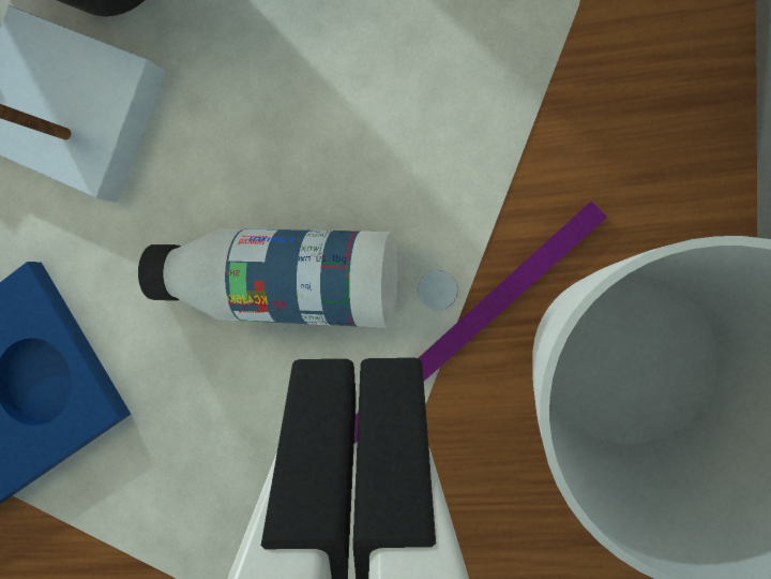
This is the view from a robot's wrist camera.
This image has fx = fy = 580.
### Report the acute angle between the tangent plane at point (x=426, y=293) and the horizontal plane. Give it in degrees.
0 degrees.

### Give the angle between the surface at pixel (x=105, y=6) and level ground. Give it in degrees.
81 degrees.

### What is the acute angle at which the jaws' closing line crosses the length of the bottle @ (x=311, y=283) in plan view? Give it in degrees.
3 degrees.

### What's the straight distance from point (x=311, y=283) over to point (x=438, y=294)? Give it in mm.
72 mm.

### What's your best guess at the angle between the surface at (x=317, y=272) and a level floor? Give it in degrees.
5 degrees.

